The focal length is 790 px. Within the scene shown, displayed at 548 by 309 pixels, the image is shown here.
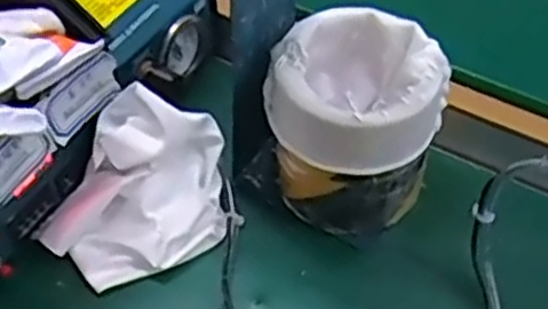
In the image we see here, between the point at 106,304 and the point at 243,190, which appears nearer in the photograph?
the point at 106,304

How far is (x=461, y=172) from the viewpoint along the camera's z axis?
48.5 centimetres

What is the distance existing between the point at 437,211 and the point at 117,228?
0.19 m

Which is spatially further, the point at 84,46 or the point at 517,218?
the point at 517,218

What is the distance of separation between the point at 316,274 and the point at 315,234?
0.03 metres

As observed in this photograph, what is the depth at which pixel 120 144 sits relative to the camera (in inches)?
17.54

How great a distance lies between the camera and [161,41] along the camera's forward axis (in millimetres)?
491

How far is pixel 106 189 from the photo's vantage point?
1.467 ft

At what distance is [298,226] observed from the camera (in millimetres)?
460

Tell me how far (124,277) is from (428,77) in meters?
0.20

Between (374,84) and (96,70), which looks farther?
(374,84)

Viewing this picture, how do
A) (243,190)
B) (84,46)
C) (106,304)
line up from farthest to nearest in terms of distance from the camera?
(243,190)
(106,304)
(84,46)

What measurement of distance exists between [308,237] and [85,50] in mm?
159

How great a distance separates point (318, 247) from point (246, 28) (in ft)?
0.43

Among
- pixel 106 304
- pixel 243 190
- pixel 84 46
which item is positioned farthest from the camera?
pixel 243 190

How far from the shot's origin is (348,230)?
0.45 meters

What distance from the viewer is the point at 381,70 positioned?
442 mm

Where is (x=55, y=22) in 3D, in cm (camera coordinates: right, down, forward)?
(-10.4, -6.3, 39.4)

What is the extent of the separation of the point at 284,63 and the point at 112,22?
13.4 cm

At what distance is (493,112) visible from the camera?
0.47m

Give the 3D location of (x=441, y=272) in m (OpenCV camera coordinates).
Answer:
(0.095, 0.067, 0.443)

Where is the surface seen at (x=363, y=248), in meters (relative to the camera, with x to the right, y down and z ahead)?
(0.051, 0.054, 0.450)

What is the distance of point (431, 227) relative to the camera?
46.4cm
